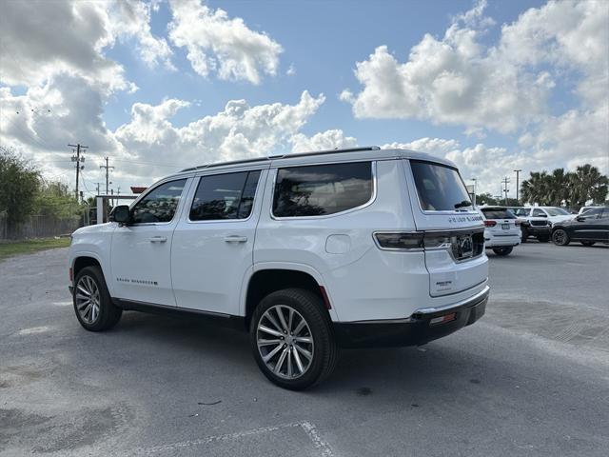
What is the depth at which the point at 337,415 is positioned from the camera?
3555 millimetres

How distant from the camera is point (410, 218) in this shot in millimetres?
3502

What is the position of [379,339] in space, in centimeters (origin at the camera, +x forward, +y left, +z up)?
(359, -58, -86)

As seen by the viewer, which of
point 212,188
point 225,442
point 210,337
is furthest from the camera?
point 210,337

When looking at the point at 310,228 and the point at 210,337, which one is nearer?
the point at 310,228

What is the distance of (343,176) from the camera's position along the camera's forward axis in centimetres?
391

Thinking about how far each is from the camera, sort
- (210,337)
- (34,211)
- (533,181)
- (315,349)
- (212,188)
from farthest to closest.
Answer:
(533,181), (34,211), (210,337), (212,188), (315,349)

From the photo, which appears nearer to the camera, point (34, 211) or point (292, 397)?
point (292, 397)

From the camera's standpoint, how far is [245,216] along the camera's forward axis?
14.5 ft

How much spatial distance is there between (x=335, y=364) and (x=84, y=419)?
200 centimetres

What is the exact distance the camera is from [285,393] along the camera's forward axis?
3973 millimetres

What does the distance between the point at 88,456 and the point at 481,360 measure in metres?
3.74

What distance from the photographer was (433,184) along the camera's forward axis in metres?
3.97

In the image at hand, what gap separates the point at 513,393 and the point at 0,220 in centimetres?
3354

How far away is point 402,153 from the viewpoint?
377 cm

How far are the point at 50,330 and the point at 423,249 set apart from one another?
16.9 ft

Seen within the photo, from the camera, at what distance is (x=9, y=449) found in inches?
122

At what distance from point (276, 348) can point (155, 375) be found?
4.16 ft

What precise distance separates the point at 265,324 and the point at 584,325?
15.2 ft

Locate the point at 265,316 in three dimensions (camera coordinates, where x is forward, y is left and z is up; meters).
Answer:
(4.14, 0.35, -0.79)

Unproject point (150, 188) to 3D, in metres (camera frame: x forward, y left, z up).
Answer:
(5.45, 1.82, 0.47)

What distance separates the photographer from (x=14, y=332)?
19.8ft

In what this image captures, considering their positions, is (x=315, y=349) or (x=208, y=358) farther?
(x=208, y=358)
